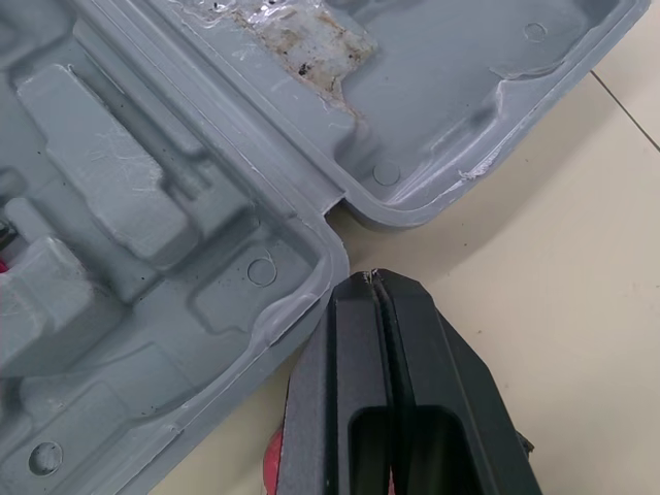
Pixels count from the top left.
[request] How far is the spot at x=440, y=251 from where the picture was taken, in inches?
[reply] Around 4.9 inches.
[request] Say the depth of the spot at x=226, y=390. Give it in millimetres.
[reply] Around 84 millimetres.
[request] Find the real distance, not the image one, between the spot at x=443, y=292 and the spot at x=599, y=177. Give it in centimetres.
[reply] Around 7.0 centimetres.
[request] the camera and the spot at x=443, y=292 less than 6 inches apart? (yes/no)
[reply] Yes.
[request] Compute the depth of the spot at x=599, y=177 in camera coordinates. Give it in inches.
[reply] Around 5.4 inches.
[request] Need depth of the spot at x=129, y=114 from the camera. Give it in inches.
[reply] Around 4.5 inches.
